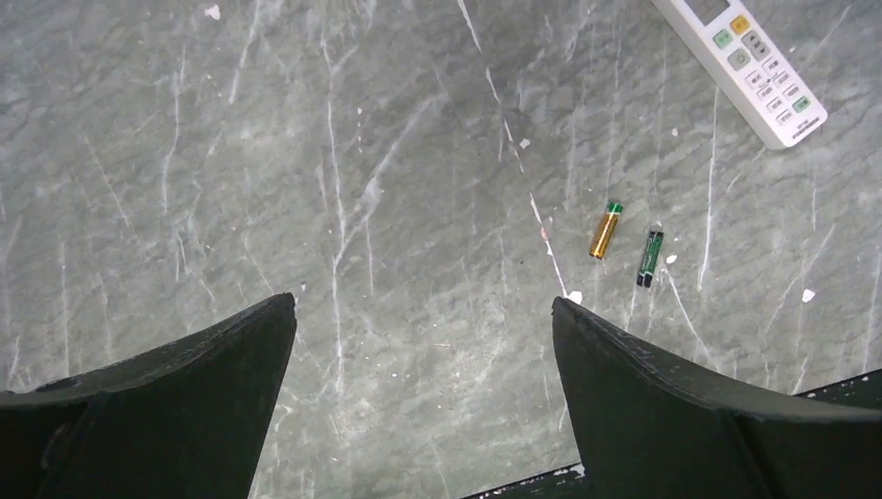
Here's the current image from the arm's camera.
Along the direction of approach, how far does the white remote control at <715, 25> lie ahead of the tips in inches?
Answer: 9.2
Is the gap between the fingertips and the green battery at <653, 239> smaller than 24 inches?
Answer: Yes.
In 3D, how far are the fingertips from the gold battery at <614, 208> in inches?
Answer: 9.2
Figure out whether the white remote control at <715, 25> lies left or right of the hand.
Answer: right
